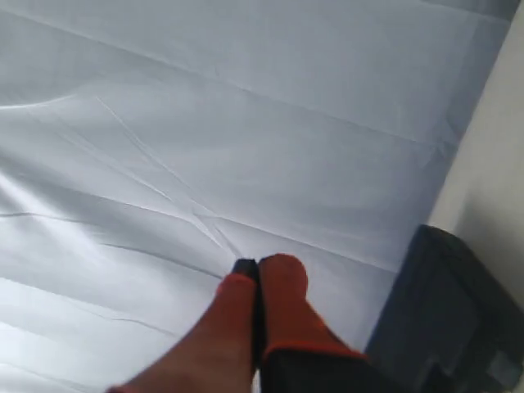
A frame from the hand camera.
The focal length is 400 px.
Move the end effector until it points at the case at (446, 320) — how far in each direction, sideways and vertical? (Unit: centimetres) Use a full sentence.
Answer: To point right at the case at (446, 320), I need to shift 19.4 cm right and 20.9 cm down.
How far ahead, along the approach direction, is the case at (446, 320) from the gripper fingers? (Unit: centimetres) Use a full sentence.
Answer: In the gripper's forward direction, the gap from the tips to the case at (446, 320) measures 23.8 cm.
